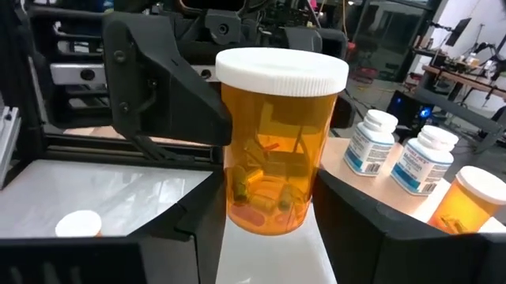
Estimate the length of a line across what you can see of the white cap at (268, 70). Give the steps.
Actual span ≈ 4.5 cm
Edge pixels: (216, 66), (347, 77)
Span in the image = √((347 - 216)² + (77 - 66)²) = 131 px
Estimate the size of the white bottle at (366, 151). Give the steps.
Actual span ≈ 8.9 cm
Edge pixels: (356, 173), (386, 113)
Span in the image = √((386 - 356)² + (173 - 113)²) = 67 px
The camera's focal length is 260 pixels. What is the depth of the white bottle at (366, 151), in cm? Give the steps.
Depth = focal length · actual span / span in the image = 260 · 8.9 / 67 = 34.5 cm
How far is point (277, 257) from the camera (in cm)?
39.1
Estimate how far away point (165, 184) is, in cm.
49.1
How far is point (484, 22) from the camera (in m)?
3.466
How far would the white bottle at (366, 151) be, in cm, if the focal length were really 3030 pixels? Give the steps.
Depth = focal length · actual span / span in the image = 3030 · 8.9 / 67 = 402.5 cm
